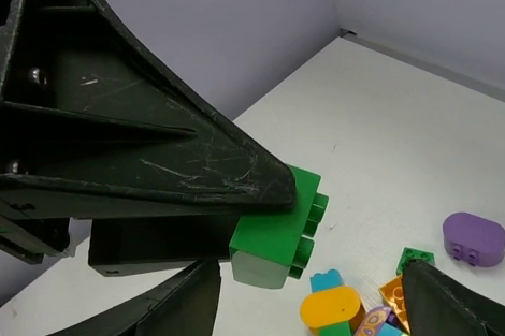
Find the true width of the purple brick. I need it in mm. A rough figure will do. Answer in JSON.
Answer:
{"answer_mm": 61}
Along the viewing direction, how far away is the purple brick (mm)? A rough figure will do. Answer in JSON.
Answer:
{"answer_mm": 421}
